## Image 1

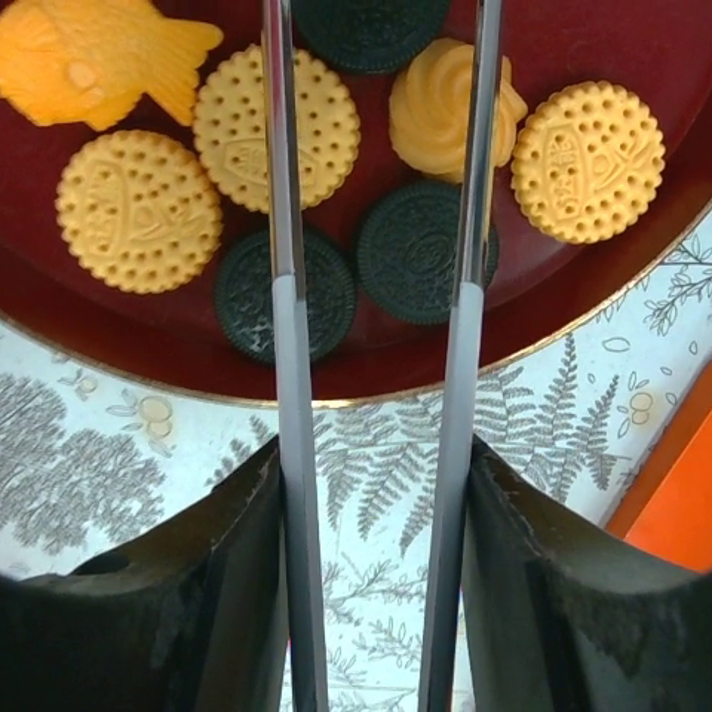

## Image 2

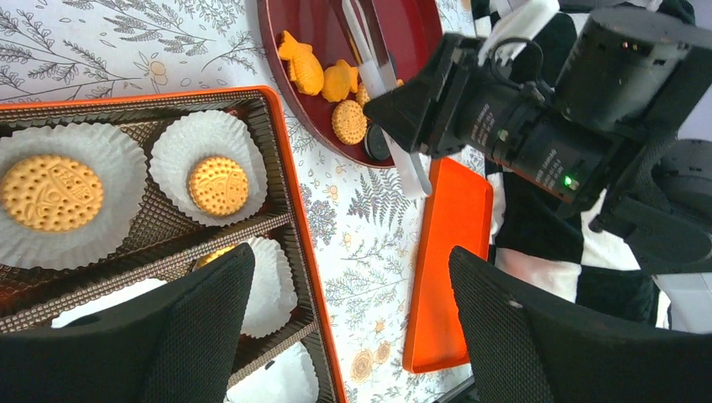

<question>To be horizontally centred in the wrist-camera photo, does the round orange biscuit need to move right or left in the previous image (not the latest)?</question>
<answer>right</answer>
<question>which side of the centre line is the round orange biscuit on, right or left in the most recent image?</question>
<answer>left</answer>
